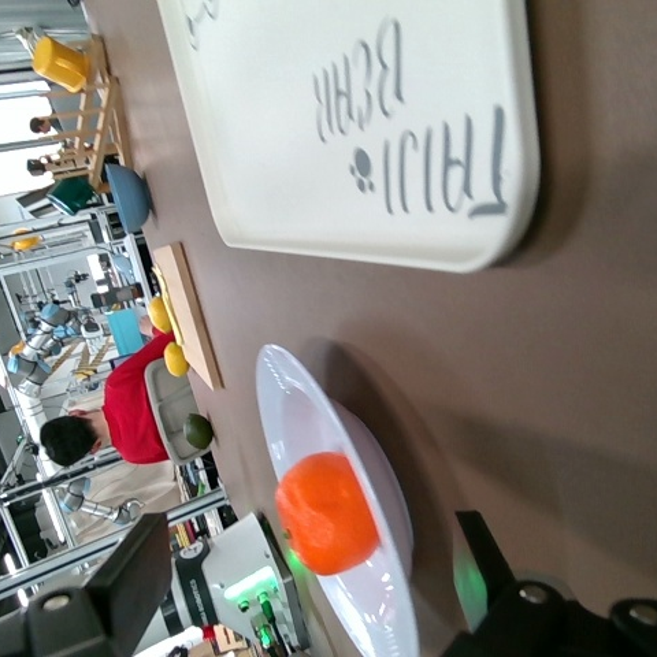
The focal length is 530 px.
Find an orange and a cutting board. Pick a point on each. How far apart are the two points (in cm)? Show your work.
Orange: pixel (326, 519), depth ≈ 30.5 cm
Cutting board: pixel (169, 259), depth ≈ 87.0 cm
Gap in the image plane ≈ 36.0 cm
Depth gap = 87.0 - 30.5 = 56.5 cm
Total distance = √(gap in the image plane² + depth gap²) = √(36.0² + 56.5²) = 67.0 cm
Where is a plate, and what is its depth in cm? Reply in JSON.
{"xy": [368, 596], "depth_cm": 35.2}
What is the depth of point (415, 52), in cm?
17.5
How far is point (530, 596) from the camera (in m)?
0.105
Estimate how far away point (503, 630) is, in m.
0.092
